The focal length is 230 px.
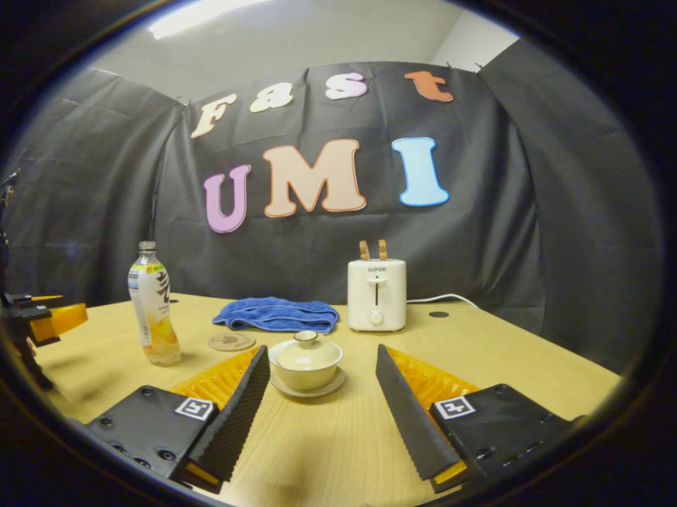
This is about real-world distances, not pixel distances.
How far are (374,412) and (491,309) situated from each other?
68.3cm

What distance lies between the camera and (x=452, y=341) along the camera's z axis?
0.379 meters

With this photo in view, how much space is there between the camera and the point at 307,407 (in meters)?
0.202

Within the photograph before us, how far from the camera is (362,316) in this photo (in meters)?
0.476

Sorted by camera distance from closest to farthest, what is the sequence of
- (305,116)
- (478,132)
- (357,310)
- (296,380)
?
(296,380) → (357,310) → (478,132) → (305,116)

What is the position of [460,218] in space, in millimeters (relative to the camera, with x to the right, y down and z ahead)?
(411, -134, 676)

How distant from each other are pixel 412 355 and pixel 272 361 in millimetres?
242

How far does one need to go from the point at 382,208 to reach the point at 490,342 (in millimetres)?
609

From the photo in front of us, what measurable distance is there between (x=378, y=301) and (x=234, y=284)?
66.8cm

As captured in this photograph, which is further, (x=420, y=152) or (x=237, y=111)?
(x=237, y=111)

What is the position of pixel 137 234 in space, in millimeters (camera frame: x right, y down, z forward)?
(-1028, -124, 820)

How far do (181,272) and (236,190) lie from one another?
0.524 m

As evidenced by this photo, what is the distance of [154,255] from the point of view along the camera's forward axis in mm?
263

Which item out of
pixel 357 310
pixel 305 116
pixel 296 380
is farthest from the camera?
pixel 305 116

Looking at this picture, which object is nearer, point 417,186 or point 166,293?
point 166,293

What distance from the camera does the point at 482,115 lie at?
646mm

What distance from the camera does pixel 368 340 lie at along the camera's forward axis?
0.431 m

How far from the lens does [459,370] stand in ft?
0.847

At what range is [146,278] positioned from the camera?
23.5 cm

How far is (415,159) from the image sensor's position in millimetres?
768

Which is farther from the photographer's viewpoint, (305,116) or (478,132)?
(305,116)

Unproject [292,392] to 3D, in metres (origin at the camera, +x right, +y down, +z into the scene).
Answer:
(-0.053, 0.186, 0.217)

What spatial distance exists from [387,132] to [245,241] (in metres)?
0.789
